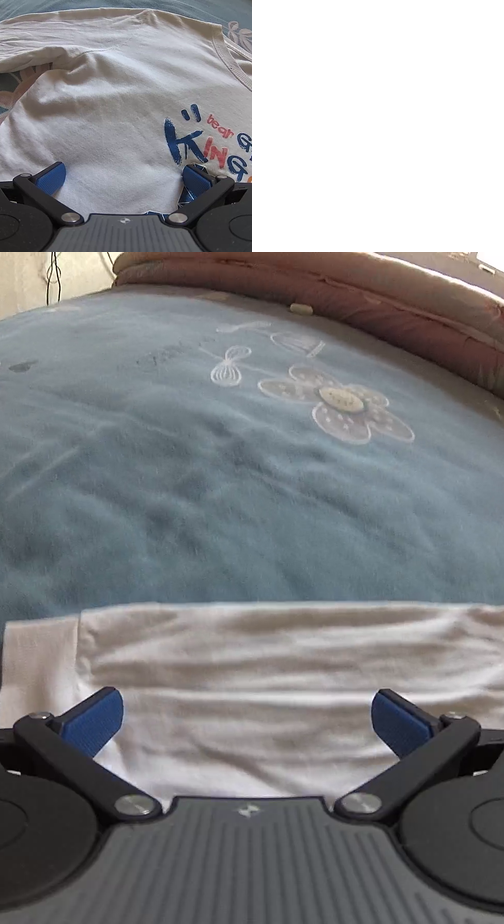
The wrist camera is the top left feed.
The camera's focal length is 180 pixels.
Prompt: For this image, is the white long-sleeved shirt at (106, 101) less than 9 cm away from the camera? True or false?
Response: false

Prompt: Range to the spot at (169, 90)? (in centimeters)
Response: 17.3 cm

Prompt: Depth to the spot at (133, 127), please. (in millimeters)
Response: 161 mm

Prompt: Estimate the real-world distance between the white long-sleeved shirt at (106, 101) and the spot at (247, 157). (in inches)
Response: 5.8 in

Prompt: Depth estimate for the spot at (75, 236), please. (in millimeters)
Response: 48 mm

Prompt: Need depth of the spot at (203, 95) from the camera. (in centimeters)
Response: 17.0 cm

